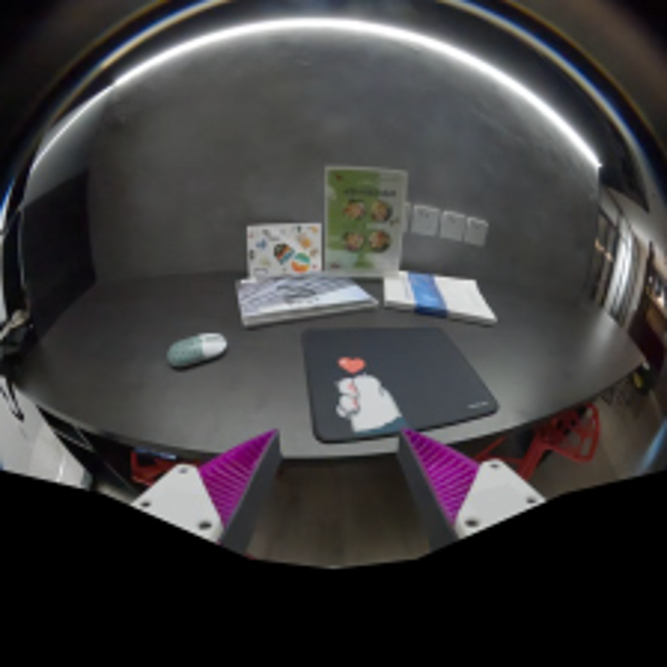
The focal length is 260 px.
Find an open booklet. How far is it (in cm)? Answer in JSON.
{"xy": [302, 296], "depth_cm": 59.9}
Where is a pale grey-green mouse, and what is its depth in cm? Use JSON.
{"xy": [198, 349], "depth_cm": 38.2}
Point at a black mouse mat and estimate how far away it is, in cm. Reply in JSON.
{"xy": [397, 382], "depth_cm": 38.8}
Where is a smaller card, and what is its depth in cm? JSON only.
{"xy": [281, 248], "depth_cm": 69.2}
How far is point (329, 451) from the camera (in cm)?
28.4
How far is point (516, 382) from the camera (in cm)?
40.3
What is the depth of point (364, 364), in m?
0.419
